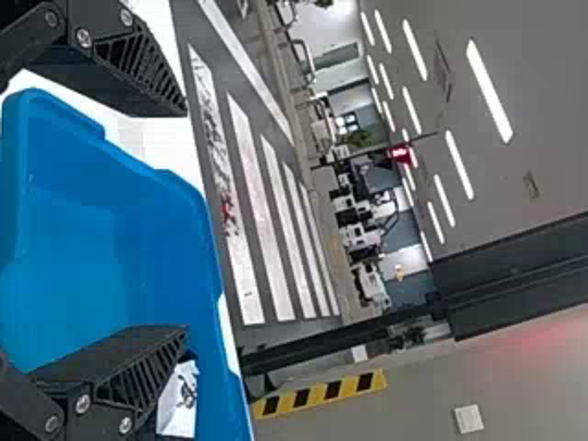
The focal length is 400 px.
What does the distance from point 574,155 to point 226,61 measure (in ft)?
11.529

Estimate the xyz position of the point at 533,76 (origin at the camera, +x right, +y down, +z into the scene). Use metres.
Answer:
(2.168, -1.308, 3.400)

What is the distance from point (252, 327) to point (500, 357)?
156.5 centimetres

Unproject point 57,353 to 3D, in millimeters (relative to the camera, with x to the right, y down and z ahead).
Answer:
(-176, 100, 314)

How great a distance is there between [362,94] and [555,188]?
4.666 metres

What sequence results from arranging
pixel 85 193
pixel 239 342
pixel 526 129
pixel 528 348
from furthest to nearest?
pixel 526 129 > pixel 239 342 > pixel 528 348 > pixel 85 193

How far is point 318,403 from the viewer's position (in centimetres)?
227.5

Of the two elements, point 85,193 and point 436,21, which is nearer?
point 85,193

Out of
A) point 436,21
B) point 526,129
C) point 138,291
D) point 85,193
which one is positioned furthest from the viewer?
point 436,21

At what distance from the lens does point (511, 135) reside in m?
4.196

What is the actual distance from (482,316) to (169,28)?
1.466 meters

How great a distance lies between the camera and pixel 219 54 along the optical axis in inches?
165.27

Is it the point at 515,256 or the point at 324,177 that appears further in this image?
the point at 324,177

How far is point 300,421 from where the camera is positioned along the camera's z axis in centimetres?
228.2

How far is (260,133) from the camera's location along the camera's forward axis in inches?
187.55

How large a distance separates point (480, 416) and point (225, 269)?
1.701 meters

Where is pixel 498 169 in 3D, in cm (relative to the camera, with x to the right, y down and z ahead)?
(262.0, -64.7, 487.0)

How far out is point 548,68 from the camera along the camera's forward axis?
3128mm

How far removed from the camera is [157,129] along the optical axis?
586mm

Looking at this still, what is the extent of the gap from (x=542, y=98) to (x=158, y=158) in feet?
12.498

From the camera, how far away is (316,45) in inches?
302.83

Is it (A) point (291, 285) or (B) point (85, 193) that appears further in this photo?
(A) point (291, 285)

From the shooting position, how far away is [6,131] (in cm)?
24.6
